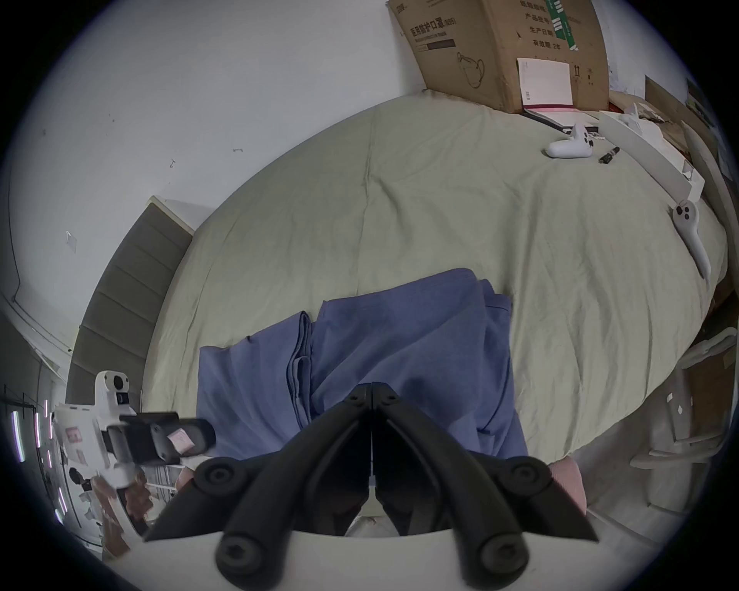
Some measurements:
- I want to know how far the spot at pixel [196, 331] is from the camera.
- 0.396 m.
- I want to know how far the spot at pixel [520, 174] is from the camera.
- 0.239 m.
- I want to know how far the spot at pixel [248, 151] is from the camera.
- 0.795 m.
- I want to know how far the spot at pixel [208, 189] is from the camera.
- 0.876 m.
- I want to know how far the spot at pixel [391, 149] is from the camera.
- 0.409 m.
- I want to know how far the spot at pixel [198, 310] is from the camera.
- 0.436 m.
